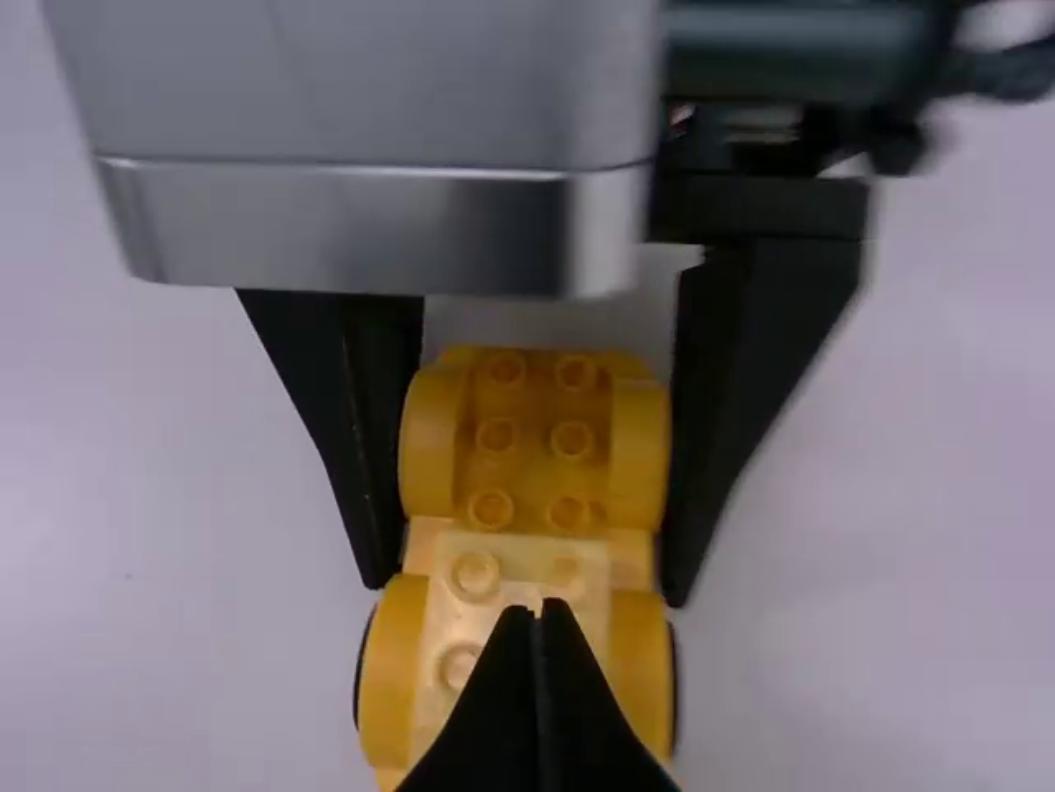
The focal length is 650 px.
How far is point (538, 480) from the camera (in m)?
0.136
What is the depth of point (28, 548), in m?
0.157
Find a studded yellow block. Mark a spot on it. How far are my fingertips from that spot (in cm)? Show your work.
Where the fingertips would meet: pixel (534, 640), depth ~ 9.5 cm
Studded yellow block: pixel (536, 452), depth ~ 13.8 cm
Forward = object depth - fingertip depth = 13.8 - 9.5 = 4.3 cm
Right of the fingertips ~ 0.1 cm
Down from the fingertips ~ -2.4 cm
Distance = sqrt(forward**2 + right**2 + down**2) = sqrt(4.3**2 + 0.1**2 + (-2.4)**2) = 4.9 cm
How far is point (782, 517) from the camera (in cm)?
15.4
